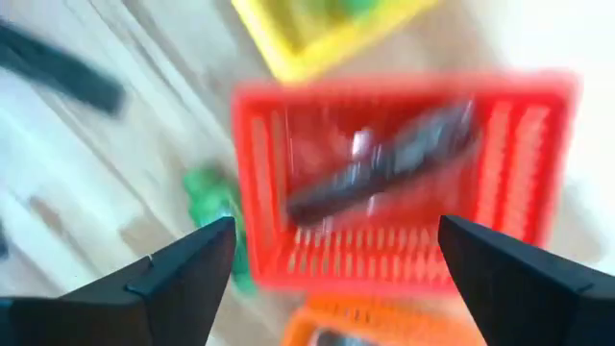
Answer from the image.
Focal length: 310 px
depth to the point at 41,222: 0.25 metres
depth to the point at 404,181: 0.19 metres
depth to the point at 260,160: 0.17 metres
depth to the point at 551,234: 0.20 metres
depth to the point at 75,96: 0.22 metres
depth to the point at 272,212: 0.19 metres
